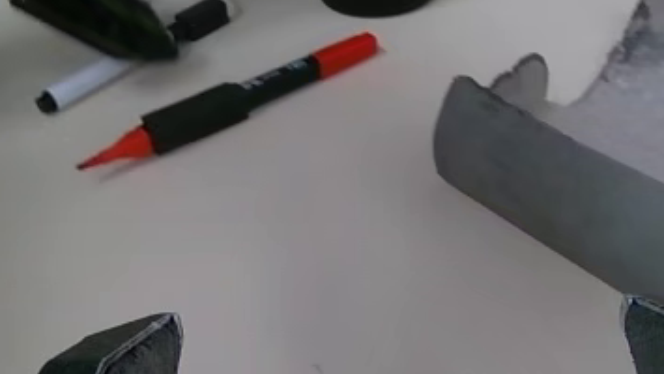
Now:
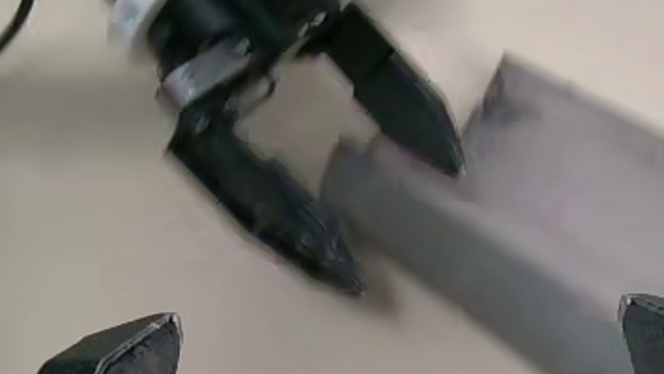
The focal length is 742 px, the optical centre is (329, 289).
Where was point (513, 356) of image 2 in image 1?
out of view
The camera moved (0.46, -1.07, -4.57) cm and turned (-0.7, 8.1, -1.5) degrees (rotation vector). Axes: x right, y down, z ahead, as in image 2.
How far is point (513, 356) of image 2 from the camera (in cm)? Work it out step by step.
Match in image 1: out of view, so can't triangulate
Depth ≈ 25.4 cm
